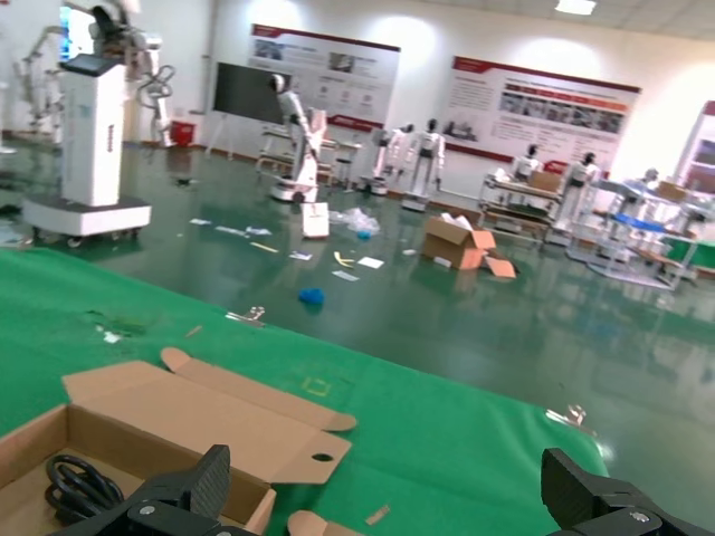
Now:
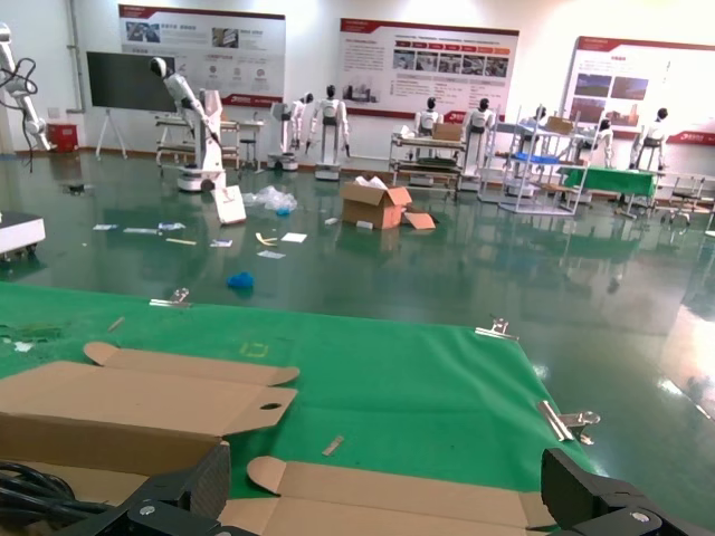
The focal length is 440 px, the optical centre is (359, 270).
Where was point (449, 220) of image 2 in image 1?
[531, 271]
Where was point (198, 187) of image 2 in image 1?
[289, 197]
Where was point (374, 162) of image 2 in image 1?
[463, 199]
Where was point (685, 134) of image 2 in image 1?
out of view
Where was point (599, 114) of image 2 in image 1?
out of view
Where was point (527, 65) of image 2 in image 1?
[644, 124]
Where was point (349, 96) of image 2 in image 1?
[449, 132]
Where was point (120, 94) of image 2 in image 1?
[238, 102]
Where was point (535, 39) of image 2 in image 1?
[656, 98]
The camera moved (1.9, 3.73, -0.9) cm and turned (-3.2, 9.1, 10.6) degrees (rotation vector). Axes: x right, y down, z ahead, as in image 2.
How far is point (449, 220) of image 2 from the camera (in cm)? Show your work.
Same point in image 1: (531, 271)
Lens distortion: small
Without the rotation = (531, 271) rotated by (3.2, -9.1, -10.6) degrees = (451, 223)
Shift in y = 223 - 220 = 3 px, too small to triangulate
Depth ~ 488.1 cm
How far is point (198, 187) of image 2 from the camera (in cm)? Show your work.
Same point in image 1: (289, 197)
Lens distortion: small
Without the rotation = (289, 197) rotated by (3.2, -9.1, -10.6) degrees = (199, 190)
Shift in y = 190 - 187 = 3 px, too small to triangulate
Depth ~ 523.5 cm
